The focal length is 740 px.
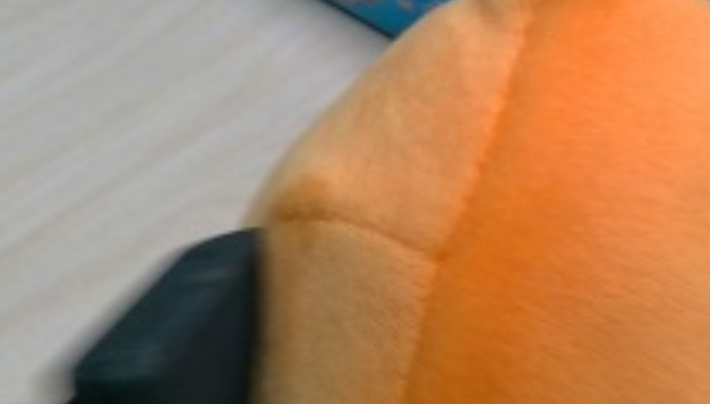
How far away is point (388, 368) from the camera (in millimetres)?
76

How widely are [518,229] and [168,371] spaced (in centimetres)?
3.6

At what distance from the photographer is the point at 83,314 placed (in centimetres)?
22.4

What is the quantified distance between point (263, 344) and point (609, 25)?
2.10 inches

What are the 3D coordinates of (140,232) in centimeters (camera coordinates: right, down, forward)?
(-6.7, 1.0, 24.9)

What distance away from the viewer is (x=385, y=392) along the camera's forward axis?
0.076 meters

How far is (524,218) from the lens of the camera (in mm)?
75

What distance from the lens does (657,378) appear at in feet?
0.225

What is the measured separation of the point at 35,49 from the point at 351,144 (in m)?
0.285

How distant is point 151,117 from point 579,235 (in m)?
0.247

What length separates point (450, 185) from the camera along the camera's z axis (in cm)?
8.0

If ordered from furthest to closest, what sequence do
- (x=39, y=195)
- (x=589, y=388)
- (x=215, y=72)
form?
1. (x=215, y=72)
2. (x=39, y=195)
3. (x=589, y=388)

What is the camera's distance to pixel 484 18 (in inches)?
3.36

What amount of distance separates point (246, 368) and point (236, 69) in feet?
0.832

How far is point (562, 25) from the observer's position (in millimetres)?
81

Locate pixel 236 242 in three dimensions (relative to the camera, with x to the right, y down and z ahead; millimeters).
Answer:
(-13, 5, 89)

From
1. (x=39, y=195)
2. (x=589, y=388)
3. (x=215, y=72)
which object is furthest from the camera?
(x=215, y=72)

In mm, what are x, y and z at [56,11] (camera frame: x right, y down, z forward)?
(-132, -85, 356)

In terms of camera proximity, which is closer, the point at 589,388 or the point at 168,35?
the point at 589,388

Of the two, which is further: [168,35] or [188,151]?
[168,35]

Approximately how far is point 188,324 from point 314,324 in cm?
1.6

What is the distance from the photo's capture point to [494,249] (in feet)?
0.248

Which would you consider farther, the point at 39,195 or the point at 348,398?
the point at 39,195
